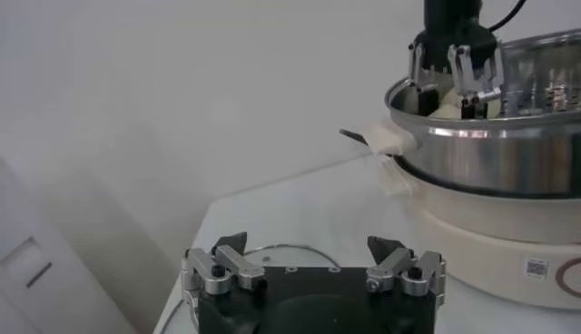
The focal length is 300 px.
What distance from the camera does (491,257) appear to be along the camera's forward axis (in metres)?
0.30

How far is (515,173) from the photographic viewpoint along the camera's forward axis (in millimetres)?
246

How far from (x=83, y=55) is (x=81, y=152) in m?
0.23

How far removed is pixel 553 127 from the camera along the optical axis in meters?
0.22

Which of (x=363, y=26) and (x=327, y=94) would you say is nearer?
(x=363, y=26)

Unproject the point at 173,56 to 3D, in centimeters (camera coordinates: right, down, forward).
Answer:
(-25.4, -23.9, 63.8)

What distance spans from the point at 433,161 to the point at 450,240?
10.5 centimetres

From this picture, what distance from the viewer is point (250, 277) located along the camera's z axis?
0.15 metres

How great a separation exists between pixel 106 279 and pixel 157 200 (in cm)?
34.6

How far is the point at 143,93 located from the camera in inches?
26.35

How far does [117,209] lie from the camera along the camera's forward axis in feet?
2.60

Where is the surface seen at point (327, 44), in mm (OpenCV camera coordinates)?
(74, -262, 633)

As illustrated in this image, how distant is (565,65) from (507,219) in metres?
0.27

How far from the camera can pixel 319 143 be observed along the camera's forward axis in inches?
28.78

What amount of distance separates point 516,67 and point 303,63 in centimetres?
38.2

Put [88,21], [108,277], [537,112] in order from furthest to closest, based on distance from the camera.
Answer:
[108,277]
[88,21]
[537,112]

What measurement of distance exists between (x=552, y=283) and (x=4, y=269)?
84.3cm

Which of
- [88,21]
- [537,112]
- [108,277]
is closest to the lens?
[537,112]

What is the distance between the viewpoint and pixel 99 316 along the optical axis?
0.71 meters

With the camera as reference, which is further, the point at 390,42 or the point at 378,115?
the point at 378,115

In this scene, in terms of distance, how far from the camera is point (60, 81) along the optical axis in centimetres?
64.9

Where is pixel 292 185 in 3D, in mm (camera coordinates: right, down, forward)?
(1, 42, 726)
